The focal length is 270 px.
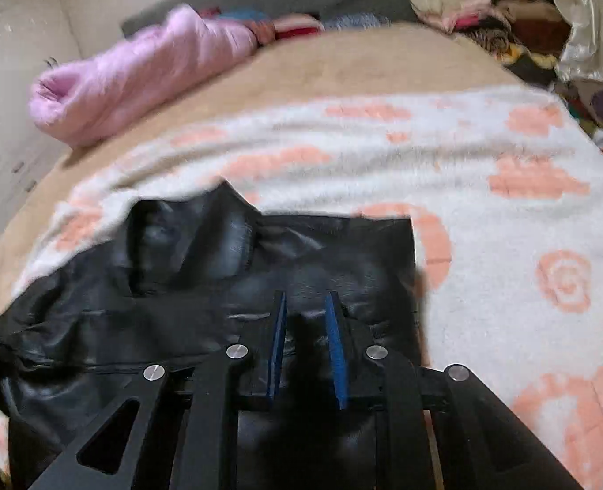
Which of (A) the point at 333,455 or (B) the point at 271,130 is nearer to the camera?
(A) the point at 333,455

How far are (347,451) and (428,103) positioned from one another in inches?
17.57

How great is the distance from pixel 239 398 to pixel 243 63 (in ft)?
3.734

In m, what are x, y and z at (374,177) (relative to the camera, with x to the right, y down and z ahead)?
(0.072, -0.067, 0.255)

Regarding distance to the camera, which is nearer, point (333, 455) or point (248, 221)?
point (333, 455)

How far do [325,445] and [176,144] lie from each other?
0.449 metres

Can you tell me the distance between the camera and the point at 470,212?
202 mm

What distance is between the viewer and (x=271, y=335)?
88 millimetres

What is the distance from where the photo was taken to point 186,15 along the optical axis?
0.635 metres

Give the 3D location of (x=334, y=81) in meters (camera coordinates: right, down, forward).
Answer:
(0.069, -0.343, 0.493)

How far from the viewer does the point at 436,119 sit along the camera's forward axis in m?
0.314

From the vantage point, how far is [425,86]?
1.331ft

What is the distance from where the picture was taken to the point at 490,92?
1.099 feet

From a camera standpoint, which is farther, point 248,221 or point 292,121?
point 292,121

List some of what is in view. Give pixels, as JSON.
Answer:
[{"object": "jacket", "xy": [202, 292]}]

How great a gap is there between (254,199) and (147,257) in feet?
0.414

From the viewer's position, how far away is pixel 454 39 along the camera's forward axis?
0.708m

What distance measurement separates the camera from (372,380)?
0.223 feet
